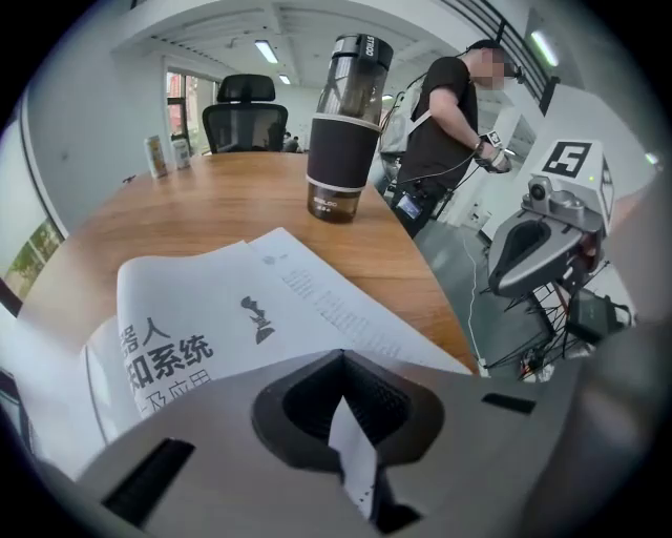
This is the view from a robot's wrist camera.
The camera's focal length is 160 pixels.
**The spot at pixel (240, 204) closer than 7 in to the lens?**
no

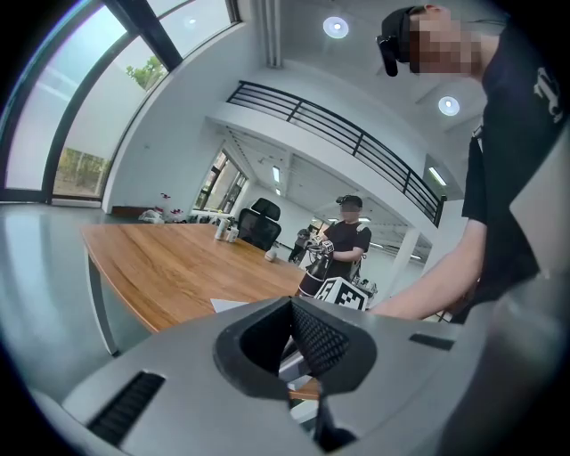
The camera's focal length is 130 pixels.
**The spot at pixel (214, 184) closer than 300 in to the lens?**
yes

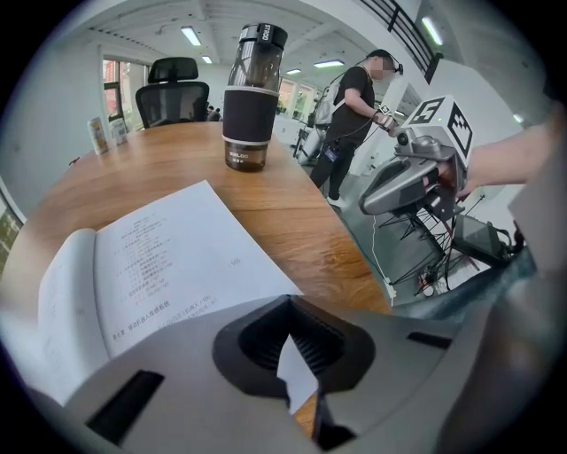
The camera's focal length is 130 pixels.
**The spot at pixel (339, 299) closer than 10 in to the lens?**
yes

